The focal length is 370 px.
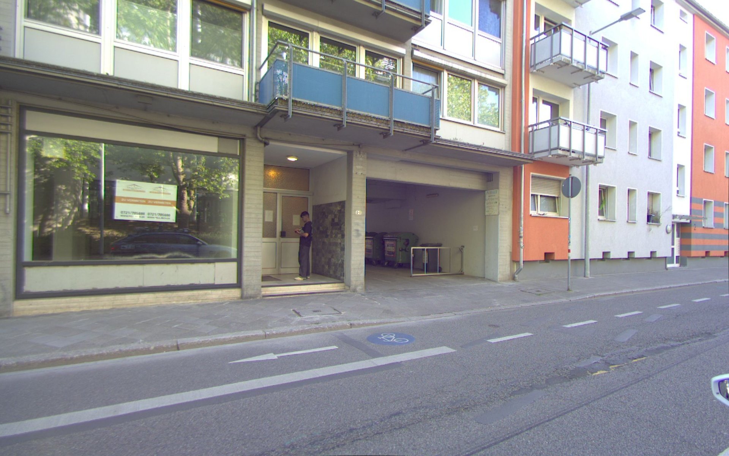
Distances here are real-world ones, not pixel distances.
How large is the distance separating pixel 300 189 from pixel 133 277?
5168mm

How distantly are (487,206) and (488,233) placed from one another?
85cm

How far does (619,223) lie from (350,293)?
1266cm

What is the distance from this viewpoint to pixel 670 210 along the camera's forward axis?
17.7 meters

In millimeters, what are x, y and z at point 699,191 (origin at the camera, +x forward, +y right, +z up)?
(19224, 17089, 1927)

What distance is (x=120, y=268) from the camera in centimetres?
691

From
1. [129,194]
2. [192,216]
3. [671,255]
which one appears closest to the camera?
[129,194]

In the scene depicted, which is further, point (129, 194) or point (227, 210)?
point (227, 210)

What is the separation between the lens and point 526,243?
12.4 meters

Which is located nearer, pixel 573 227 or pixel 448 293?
pixel 448 293

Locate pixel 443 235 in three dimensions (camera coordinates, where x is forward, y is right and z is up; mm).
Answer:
(14192, 2893, -163)

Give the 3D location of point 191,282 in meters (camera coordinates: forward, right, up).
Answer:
(7.50, -3.53, -0.99)

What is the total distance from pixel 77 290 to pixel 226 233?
2925 millimetres

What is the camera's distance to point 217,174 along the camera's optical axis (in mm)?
10222

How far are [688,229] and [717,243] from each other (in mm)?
3816

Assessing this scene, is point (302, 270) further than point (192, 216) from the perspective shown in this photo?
No

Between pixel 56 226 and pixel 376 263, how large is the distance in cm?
1048

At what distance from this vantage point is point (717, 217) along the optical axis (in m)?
20.4

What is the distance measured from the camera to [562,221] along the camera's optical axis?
43.7 feet

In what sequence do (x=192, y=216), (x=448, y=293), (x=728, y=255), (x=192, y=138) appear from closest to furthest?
(x=192, y=138) → (x=448, y=293) → (x=192, y=216) → (x=728, y=255)

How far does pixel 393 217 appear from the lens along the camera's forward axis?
17.1 meters

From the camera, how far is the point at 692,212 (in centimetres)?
1884

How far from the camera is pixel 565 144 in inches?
455
